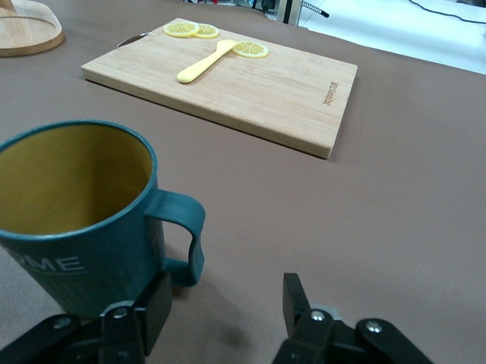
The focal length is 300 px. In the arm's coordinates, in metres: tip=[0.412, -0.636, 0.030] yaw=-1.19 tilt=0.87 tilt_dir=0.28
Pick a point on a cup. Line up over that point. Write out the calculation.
Cup: at (68, 220)
Going straight down, the gripper lands at: (223, 322)
Gap right in the picture ≈ -0.108 m
Gap up in the picture ≈ 0.052 m
Picture right, in the arm's axes = (cos(yaw), sin(yaw)) = (cos(-1.19), sin(-1.19)) = (0.372, -0.928)
Picture up, in the arm's axes = (-sin(yaw), cos(yaw)) = (0.928, 0.372)
Move = gap right · picture right + gap up · picture up = -0.108 · (0.372, -0.928) + 0.052 · (0.928, 0.372) = (0.008, 0.120) m
Goal = tip + move = (0.412, -0.636) + (0.008, 0.120) = (0.420, -0.516) m
Length of the move = √(0.008² + 0.120²) = 0.120 m
Lined up before moving (within 0.02 m)? 0.120 ≥ 0.02, so no
